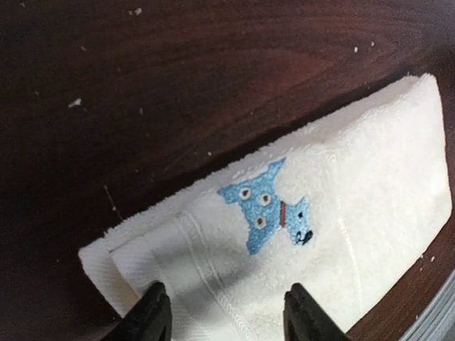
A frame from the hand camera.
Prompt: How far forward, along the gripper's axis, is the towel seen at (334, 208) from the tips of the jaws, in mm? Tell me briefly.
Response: About 37 mm along the axis.

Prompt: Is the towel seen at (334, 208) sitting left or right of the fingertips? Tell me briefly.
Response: Right.

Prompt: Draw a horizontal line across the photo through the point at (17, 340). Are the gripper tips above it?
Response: Yes.

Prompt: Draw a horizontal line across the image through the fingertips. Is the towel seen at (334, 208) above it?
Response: Yes.

